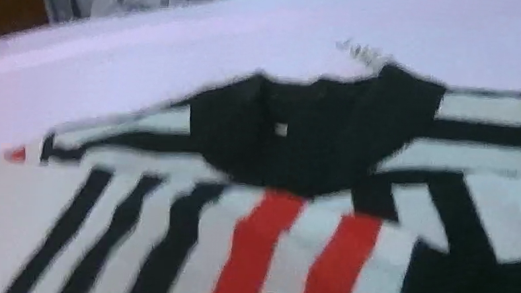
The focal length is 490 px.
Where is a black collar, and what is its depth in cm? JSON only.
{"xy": [301, 139], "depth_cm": 27.6}
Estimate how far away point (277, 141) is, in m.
0.277
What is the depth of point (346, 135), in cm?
27.3
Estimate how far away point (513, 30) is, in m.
0.343
